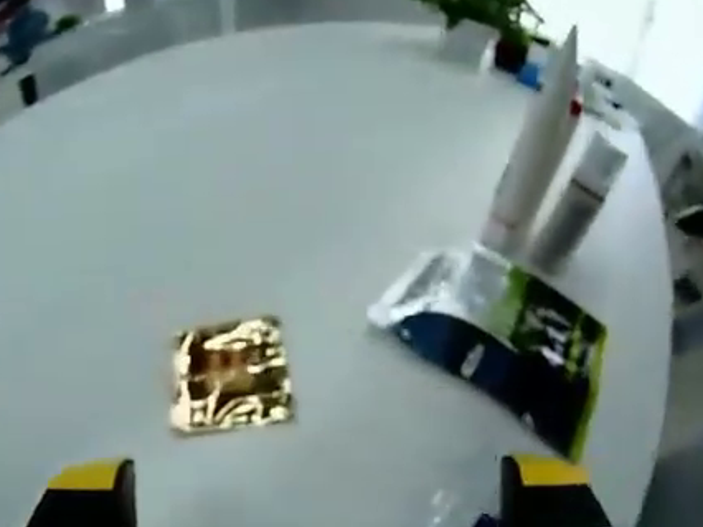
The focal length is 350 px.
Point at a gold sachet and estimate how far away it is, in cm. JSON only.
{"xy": [230, 377], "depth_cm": 17.9}
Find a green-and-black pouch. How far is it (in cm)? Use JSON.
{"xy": [505, 344], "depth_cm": 18.7}
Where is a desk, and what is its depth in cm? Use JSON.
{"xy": [75, 237], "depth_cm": 24.5}
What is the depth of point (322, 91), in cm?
42.1
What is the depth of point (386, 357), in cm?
18.7
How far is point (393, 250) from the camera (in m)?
0.235
